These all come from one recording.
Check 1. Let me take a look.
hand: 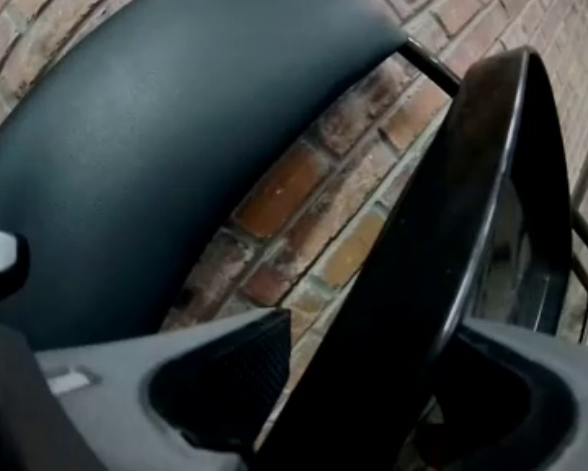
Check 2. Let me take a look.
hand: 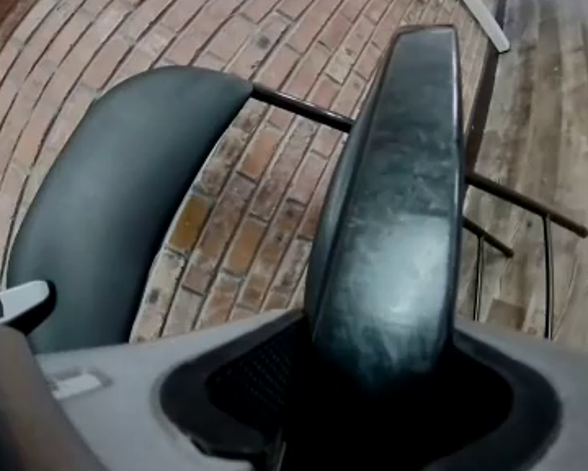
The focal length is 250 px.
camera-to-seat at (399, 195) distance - 9.3 centimetres
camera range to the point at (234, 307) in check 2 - 54.0 centimetres
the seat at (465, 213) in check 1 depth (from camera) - 8.3 centimetres
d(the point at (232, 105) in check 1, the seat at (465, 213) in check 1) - 15.3 centimetres
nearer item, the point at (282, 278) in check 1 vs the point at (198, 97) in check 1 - The point at (198, 97) in check 1
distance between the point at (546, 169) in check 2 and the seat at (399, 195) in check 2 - 79.1 centimetres
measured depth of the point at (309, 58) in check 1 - 15.8 centimetres
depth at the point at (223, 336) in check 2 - 8.9 centimetres
